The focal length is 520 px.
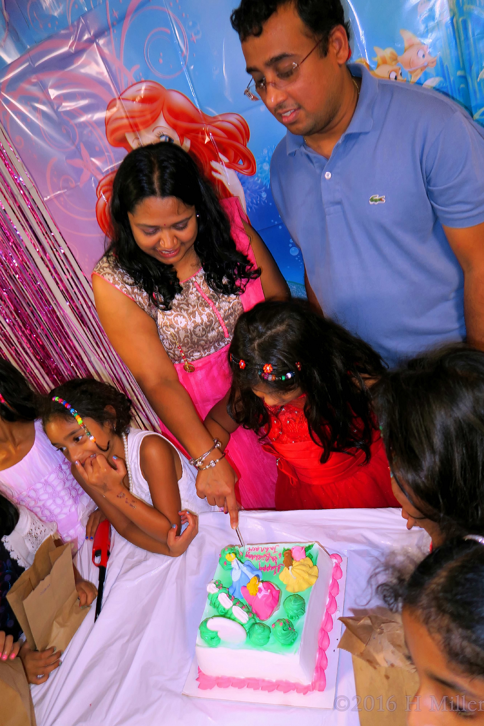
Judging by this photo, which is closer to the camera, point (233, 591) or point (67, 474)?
point (233, 591)

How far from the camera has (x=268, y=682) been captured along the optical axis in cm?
103

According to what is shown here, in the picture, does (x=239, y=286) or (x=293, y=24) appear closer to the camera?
(x=293, y=24)

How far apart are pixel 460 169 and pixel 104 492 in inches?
51.3

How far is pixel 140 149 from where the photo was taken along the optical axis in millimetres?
1518

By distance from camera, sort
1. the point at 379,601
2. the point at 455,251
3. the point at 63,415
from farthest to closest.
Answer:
the point at 63,415 → the point at 455,251 → the point at 379,601

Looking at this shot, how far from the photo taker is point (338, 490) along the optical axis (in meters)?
1.69

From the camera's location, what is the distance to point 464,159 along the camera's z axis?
119 cm

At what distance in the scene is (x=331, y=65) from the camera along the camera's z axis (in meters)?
1.24

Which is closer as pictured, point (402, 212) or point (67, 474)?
point (402, 212)

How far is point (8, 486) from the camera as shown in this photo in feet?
5.80

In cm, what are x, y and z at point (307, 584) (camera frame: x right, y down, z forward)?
(14, 47, 111)

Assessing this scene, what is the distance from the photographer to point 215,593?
1.17 m

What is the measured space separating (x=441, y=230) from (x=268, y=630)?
1.05 meters

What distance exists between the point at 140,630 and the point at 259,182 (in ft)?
4.66

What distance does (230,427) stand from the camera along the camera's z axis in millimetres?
1837

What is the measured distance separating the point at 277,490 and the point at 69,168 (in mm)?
1404

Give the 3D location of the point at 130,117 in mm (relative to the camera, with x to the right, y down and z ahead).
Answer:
(-383, -844, 1799)

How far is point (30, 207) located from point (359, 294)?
133cm

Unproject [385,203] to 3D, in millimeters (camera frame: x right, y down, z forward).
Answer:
(365, -406, 1327)

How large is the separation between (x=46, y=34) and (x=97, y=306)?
92 cm

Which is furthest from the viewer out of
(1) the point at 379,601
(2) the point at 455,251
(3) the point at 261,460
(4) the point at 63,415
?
(3) the point at 261,460

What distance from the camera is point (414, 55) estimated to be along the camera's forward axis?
152 cm
